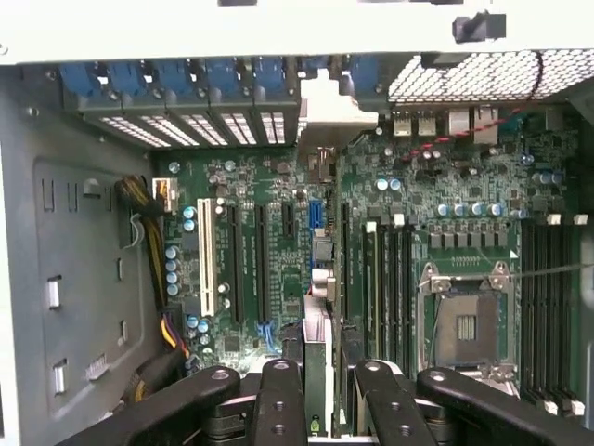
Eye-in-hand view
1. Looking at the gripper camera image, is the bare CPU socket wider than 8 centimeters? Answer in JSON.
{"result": false}
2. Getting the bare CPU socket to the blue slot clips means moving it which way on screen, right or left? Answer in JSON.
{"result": "left"}
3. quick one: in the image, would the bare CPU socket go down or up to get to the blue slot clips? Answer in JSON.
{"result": "up"}
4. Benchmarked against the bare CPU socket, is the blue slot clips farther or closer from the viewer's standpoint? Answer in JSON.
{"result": "closer"}
